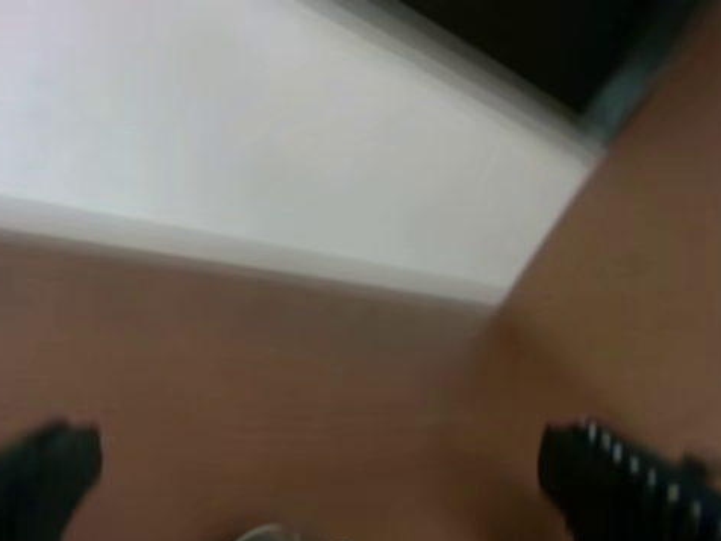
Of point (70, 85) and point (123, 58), point (123, 58) is higher.
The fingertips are 26.8 centimetres off the table.
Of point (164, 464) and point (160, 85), point (164, 464) is lower.
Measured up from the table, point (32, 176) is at 4.3 centimetres.
